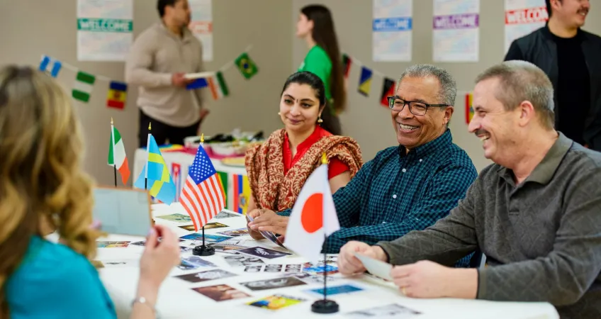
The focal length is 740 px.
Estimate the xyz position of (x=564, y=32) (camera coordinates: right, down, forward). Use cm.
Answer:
(138, -66, 389)

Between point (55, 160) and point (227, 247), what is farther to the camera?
point (227, 247)

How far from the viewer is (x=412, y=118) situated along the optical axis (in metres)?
2.57

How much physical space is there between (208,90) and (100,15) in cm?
119

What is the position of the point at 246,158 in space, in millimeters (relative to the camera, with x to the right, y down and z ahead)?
(-250, -5, 3428)

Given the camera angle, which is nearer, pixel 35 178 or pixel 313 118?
pixel 35 178

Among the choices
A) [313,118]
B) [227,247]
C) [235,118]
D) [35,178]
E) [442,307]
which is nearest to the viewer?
[35,178]

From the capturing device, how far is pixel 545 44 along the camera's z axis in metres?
3.87

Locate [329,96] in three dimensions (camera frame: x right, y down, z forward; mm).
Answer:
(203, -437, 5117)

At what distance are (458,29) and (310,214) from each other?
405cm

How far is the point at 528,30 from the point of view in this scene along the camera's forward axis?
501 centimetres

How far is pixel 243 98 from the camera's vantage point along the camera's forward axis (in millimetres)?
7062

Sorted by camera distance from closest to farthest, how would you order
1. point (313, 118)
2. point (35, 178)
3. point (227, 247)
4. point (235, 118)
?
point (35, 178), point (227, 247), point (313, 118), point (235, 118)

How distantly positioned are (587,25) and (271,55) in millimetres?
3268

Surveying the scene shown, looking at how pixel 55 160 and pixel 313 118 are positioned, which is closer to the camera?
pixel 55 160

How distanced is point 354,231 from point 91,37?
4.40m

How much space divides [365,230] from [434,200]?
0.81 feet

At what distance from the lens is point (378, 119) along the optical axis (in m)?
6.30

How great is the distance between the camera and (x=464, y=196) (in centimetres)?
246

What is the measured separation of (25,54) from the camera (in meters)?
5.96

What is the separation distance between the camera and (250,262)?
2209 millimetres

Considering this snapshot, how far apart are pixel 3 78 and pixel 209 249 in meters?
1.11

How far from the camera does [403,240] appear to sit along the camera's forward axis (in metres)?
2.13
